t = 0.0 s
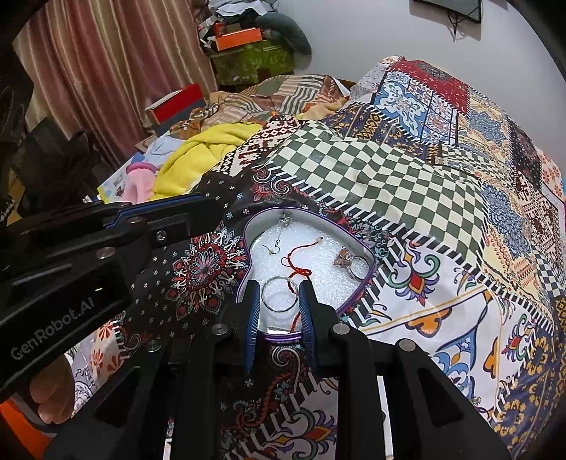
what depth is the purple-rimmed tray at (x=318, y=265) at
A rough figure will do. about 154 millimetres
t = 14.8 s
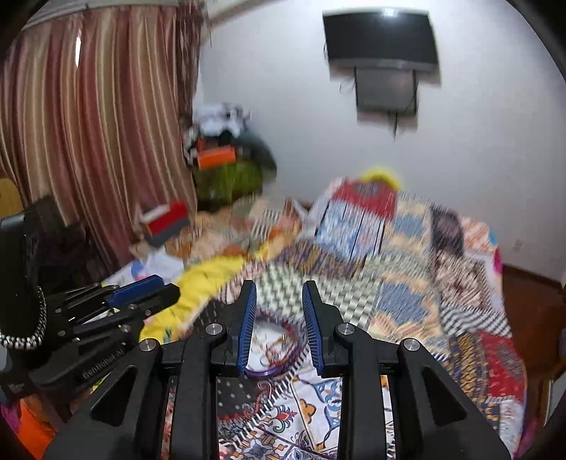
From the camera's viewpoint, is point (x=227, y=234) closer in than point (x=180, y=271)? no
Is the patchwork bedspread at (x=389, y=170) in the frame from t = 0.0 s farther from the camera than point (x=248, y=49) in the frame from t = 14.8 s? no
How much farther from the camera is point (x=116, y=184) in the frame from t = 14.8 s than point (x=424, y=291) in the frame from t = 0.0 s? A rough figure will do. 1180 millimetres
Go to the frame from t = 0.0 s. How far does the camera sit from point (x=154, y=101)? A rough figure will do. about 1186 millimetres
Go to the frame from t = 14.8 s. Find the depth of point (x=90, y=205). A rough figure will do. about 1168 millimetres
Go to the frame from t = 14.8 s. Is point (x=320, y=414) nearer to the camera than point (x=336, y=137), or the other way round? point (x=320, y=414)
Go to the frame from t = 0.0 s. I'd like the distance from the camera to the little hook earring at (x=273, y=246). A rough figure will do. about 171 millimetres
